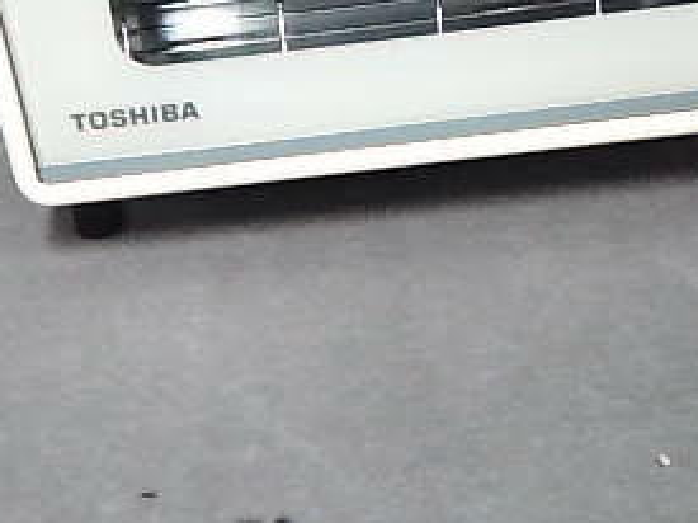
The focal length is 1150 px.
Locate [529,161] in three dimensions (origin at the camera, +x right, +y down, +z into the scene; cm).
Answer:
(6.7, -3.7, 44.1)

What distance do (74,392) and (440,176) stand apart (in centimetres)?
16.6

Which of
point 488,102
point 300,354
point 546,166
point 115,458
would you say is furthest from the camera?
point 546,166

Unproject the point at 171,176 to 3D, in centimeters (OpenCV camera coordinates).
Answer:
(-5.9, -2.8, 38.1)

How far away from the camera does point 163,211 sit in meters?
0.427

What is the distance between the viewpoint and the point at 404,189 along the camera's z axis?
429 mm

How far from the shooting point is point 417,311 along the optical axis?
0.363 metres

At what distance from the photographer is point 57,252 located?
16.14 inches

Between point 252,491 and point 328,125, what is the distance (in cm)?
13.7

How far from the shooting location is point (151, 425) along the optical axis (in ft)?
1.063

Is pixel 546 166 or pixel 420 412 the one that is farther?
pixel 546 166

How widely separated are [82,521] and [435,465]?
93 mm

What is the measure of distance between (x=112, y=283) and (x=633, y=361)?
172mm

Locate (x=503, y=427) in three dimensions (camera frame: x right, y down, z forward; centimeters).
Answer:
(4.2, 4.5, 31.3)

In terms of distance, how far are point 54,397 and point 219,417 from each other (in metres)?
0.053

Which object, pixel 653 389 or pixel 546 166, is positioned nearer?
pixel 653 389

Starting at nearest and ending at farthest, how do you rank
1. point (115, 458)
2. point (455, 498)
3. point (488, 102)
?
1. point (455, 498)
2. point (115, 458)
3. point (488, 102)

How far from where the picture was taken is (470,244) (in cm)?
39.3

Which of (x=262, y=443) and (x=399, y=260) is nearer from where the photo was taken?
(x=262, y=443)

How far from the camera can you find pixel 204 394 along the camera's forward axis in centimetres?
33.4

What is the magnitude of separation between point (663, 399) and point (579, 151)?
0.147 m

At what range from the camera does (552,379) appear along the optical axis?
1.083 ft

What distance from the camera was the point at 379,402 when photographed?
12.84 inches
